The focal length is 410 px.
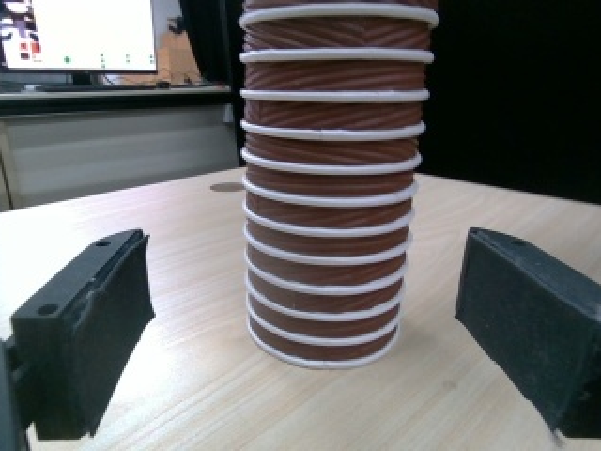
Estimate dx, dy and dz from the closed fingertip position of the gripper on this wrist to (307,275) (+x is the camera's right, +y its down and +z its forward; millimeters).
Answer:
(3, 15, 74)

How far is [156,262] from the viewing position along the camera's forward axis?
1.026 feet

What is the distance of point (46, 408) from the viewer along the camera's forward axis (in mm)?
64

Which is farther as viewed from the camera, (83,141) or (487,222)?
(83,141)

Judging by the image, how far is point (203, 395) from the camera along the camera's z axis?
0.600ft

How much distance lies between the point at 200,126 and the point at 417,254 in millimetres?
1458

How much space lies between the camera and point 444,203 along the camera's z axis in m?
0.477

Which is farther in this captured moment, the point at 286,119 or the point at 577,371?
the point at 286,119

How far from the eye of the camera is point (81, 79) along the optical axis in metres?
1.604

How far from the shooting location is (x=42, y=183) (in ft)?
4.202

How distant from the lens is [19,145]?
1210 mm

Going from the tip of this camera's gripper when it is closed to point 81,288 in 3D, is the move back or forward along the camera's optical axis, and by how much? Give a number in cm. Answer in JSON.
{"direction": "back", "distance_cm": 4.6}

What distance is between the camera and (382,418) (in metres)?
0.175

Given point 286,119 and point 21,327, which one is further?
point 286,119

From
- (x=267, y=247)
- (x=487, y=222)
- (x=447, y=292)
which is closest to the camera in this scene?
(x=267, y=247)

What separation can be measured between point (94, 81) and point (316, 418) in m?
1.830

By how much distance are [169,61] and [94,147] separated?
38.06 inches

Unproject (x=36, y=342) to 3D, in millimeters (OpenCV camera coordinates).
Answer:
(-42, 19, 61)

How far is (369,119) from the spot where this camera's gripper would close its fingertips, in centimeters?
7.7

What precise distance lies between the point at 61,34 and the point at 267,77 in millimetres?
1727

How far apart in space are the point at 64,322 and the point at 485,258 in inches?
3.32

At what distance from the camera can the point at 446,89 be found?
31.21 inches

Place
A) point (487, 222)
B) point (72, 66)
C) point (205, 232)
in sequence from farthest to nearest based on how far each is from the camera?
point (72, 66)
point (487, 222)
point (205, 232)

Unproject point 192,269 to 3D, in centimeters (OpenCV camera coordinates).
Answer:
(-8.2, 3.3, 30.3)

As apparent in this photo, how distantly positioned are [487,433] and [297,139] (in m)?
0.141

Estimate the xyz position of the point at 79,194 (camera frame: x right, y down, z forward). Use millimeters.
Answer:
(-778, -109, 1370)

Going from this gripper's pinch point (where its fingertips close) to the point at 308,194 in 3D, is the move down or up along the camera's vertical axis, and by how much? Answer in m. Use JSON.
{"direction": "up", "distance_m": 0.021}
